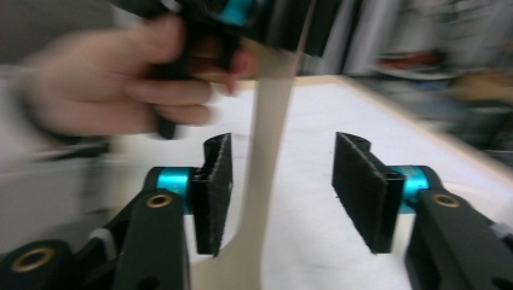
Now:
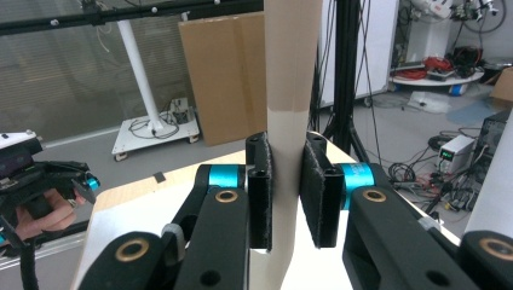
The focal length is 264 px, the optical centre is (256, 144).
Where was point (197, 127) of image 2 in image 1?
hidden
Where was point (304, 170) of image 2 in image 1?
on the gripper
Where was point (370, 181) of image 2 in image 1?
on the gripper
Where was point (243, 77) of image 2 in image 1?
hidden
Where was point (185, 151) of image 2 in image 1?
hidden
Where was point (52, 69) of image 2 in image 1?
out of view
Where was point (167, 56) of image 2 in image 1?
out of view
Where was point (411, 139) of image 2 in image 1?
hidden
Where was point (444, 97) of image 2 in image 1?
[416, 90]
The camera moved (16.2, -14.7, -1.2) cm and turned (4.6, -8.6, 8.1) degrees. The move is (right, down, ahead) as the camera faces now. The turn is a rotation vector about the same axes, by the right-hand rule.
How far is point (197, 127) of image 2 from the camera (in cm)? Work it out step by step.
Same point in image 1: hidden, so can't triangulate
Depth ≈ 218.2 cm
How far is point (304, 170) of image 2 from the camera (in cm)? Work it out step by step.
Same point in image 1: it moves with the camera, so can't triangulate
Depth ≈ 9.4 cm
